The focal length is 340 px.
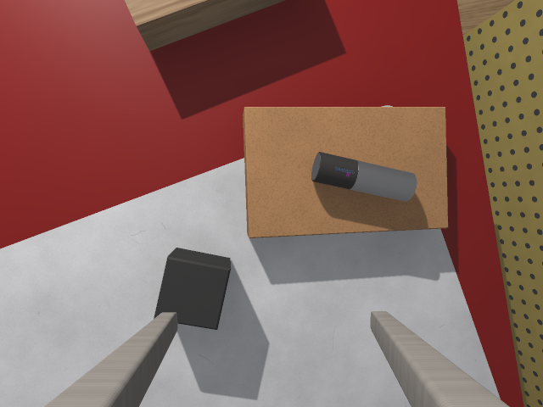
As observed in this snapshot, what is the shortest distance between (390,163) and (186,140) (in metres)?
0.15

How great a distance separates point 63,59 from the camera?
0.24 m

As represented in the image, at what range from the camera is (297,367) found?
0.889 ft

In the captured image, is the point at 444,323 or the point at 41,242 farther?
the point at 444,323

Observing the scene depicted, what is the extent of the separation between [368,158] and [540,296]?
52.5 cm

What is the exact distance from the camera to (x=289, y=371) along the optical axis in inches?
10.64

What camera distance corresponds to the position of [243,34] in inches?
10.28

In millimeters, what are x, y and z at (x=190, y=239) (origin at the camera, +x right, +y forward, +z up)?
(-62, 258, -28)

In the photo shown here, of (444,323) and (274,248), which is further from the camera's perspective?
(444,323)

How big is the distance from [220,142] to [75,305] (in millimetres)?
161

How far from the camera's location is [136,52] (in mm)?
251

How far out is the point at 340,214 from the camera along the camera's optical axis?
0.25 metres

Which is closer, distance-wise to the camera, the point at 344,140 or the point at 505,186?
the point at 344,140

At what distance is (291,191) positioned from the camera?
242mm

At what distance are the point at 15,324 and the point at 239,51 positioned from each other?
26.0 cm

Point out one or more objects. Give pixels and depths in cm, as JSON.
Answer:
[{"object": "cube", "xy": [194, 287], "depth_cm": 21.8}, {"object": "battery", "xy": [363, 176], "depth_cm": 22.7}, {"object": "box", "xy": [349, 135], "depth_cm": 24.7}]

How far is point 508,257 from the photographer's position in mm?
612

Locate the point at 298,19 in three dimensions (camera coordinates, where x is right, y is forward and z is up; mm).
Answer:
(21, 267, 145)
